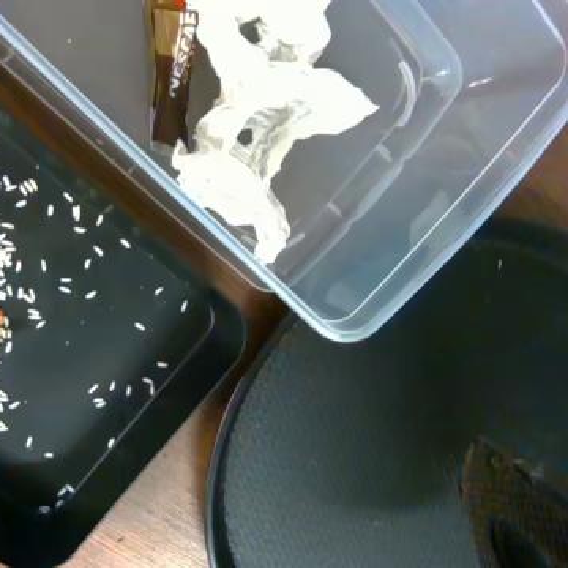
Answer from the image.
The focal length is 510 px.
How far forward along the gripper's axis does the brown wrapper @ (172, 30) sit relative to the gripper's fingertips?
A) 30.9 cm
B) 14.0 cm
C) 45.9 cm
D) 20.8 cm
D
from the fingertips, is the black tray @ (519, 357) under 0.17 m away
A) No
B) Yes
A
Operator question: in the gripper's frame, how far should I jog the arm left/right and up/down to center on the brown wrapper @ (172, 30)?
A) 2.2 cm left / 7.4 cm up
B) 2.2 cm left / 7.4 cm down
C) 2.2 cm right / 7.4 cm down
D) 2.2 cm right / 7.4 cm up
A
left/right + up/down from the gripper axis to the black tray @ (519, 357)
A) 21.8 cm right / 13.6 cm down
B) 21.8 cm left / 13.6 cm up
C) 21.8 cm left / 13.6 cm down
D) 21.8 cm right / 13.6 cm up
A
